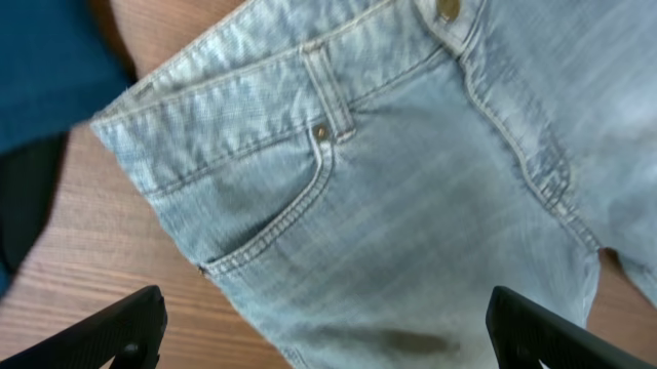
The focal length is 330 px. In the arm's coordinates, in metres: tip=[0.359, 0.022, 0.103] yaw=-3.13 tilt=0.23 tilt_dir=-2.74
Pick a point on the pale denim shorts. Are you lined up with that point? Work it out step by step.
Pale denim shorts: pixel (386, 154)
Spot straight below the gripper: (288, 175)
Error right in the picture ≈ 0.062 m
Error up in the picture ≈ 0.009 m
Picture right, in the arm's axes = (cos(yaw), sin(yaw)) = (cos(-3.13), sin(-3.13)) = (-1.000, -0.012)
Picture up, in the arm's axes = (-sin(yaw), cos(yaw)) = (0.012, -1.000)
Move = error right × picture right + error up × picture up = 0.062 × (-1.000, -0.012) + 0.009 × (0.012, -1.000) = (-0.062, -0.010) m
Target = tip + move = (0.359, 0.022) + (-0.062, -0.010) = (0.297, 0.012) m
Length of the move = √((-0.062)² + (-0.010)²) = 0.063 m
Lined up (within 0.02 m)? 0.063 ≥ 0.02, so no
